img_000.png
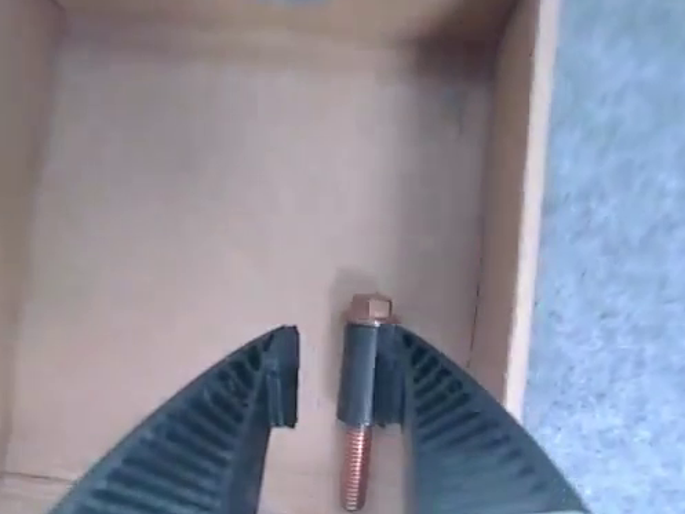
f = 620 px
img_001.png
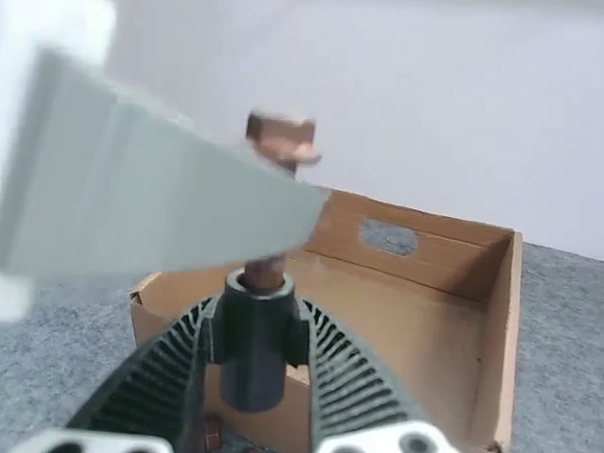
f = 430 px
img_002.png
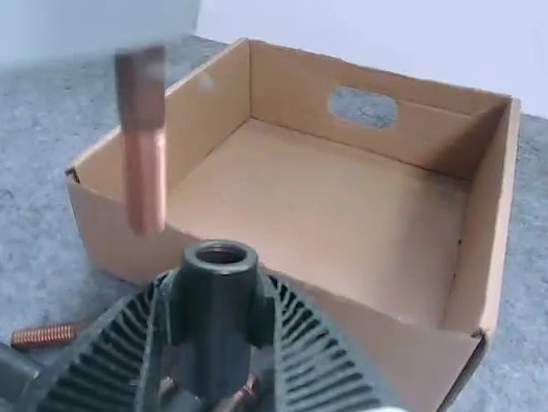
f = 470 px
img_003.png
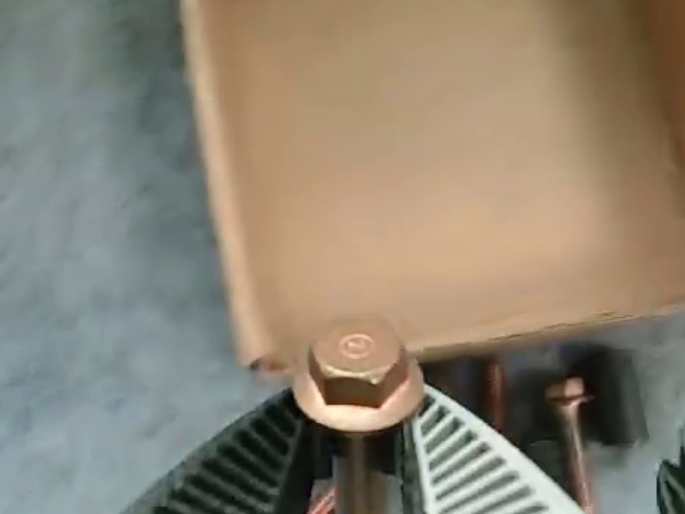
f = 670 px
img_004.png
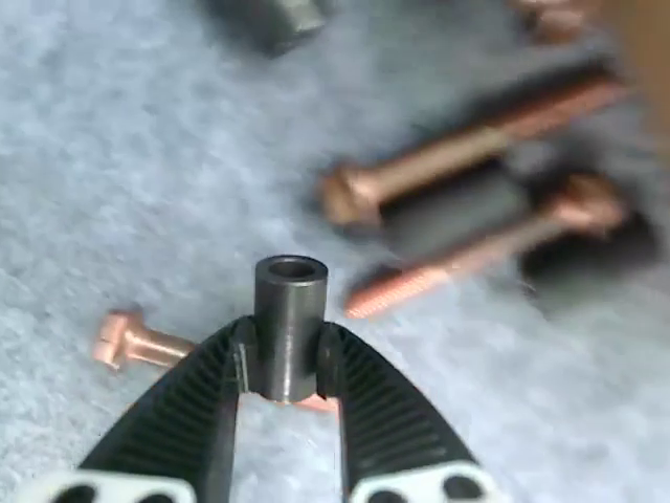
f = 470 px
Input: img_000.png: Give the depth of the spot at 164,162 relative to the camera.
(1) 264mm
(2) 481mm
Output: 1
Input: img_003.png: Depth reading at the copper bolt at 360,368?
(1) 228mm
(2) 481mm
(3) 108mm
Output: 3
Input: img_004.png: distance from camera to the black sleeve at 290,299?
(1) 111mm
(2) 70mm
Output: 1
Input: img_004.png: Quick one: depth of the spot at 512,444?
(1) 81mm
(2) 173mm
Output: 2
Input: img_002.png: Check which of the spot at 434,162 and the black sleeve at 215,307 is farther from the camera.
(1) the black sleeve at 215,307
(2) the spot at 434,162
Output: 2
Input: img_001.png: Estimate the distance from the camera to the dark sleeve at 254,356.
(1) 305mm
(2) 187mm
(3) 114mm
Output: 3
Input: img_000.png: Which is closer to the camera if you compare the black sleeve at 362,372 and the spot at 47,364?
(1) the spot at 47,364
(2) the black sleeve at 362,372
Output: 2
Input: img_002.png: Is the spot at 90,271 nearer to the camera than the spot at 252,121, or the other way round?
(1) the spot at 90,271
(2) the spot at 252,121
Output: 1
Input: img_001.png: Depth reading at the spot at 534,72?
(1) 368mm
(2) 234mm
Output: 1
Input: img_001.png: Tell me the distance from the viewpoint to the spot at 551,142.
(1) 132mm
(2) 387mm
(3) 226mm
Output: 2
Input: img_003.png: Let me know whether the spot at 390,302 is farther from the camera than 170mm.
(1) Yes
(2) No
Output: 1
